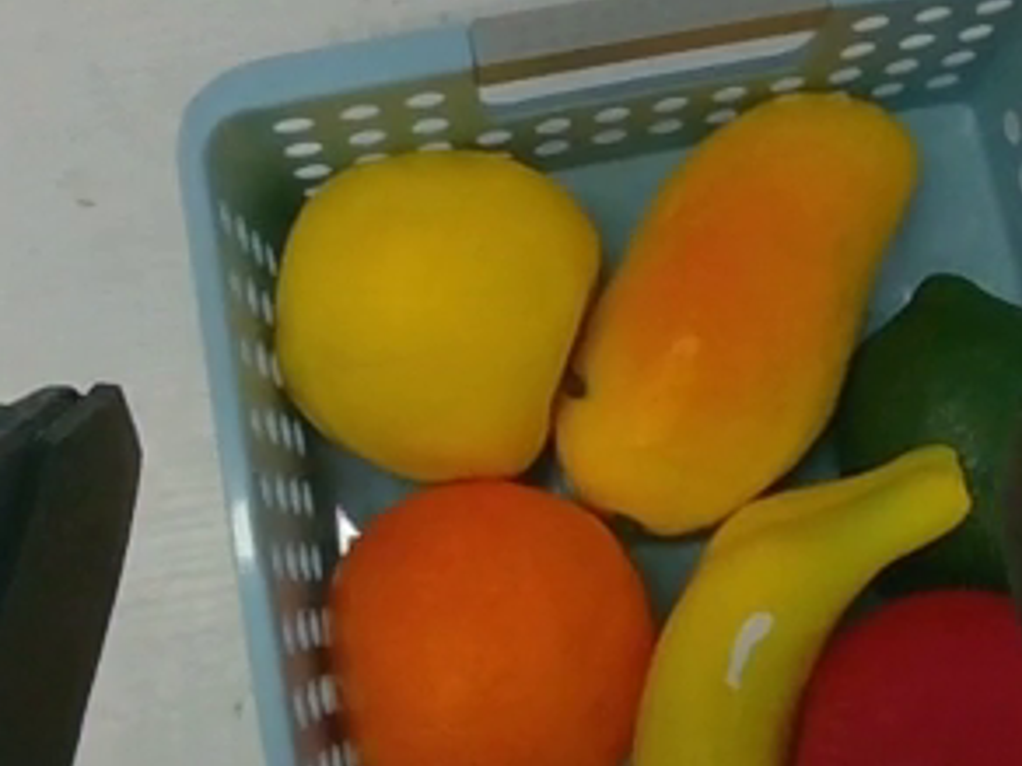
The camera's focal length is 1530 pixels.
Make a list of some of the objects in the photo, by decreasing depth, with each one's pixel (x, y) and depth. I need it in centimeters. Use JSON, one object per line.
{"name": "orange mango", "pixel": [715, 355], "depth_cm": 34.3}
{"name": "yellow round fruit", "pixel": [428, 313], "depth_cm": 32.8}

